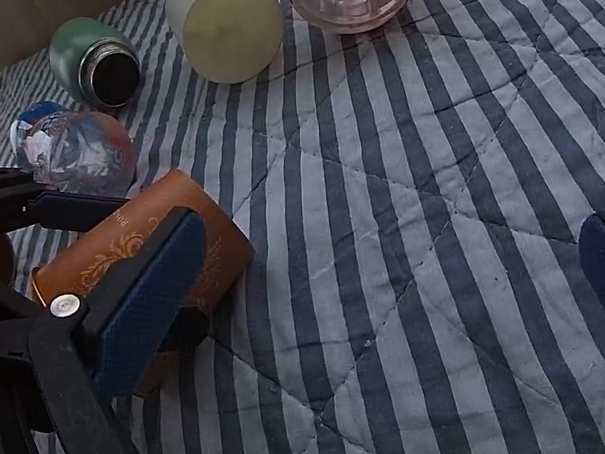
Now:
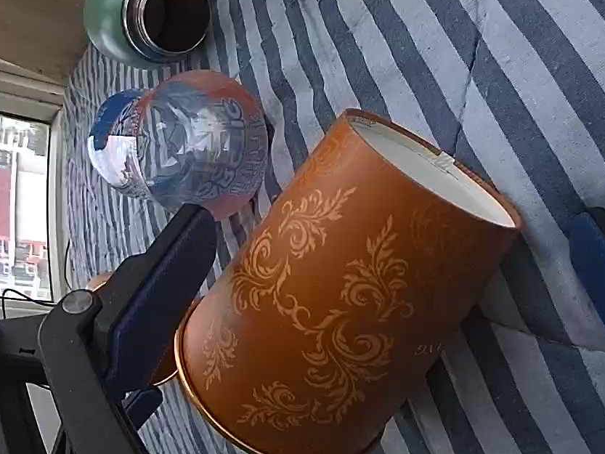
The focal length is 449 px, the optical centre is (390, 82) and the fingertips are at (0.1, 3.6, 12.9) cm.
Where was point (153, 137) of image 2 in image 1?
[57, 147]
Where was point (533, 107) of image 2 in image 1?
[268, 218]
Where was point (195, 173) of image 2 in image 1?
[73, 183]
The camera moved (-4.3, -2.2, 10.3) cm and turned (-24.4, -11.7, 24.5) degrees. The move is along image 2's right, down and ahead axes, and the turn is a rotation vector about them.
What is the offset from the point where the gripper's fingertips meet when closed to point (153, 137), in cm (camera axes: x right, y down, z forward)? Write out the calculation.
Match in image 1: (57, 147)
Lens distortion: too large to triangulate
Depth ≈ 16.6 cm
Right of the camera ≈ -9.8 cm
Down from the camera ≈ 2.3 cm
Offset = (right, down, depth) − fingertips = (-9.8, 2.3, 16.6) − (0.1, 3.6, 12.9) = (-9.9, -1.3, 3.7) cm
Would closing now pinch that exact spot? no
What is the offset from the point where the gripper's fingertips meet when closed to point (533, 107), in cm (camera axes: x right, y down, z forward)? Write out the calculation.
Match in image 1: (268, 218)
Lens distortion: small
Corrected for the turn = (268, 218) rotated by (24.4, 11.7, -24.5) degrees = (388, 43)
Disparity in x = 388 − 533 = -145 px
Pixels from centre = 388 − 390 = -2 px
Depth = (focal length × move right − pixels from centre × move ahead) / disparity = (449 × (-4.3) − (-2) × 10.3) / (-145) = (-1930.7 − (-20.6)) / (-145) = -1910.1 / (-145) = 13.2 cm
Right of the camera = (x − centre x) × depth / focal length = (533 − 390) × 13.2 / 449 = 4.2 cm
Down from the camera = (y − centre y) × depth / focal length = (107 − 82) × 13.2 / 449 = 0.7 cm
Offset = (right, down, depth) − fingertips = (4.2, 0.7, 13.2) − (0.1, 3.6, 12.9) = (4.1, -2.9, 0.3) cm
Would closing now pinch that exact spot? no
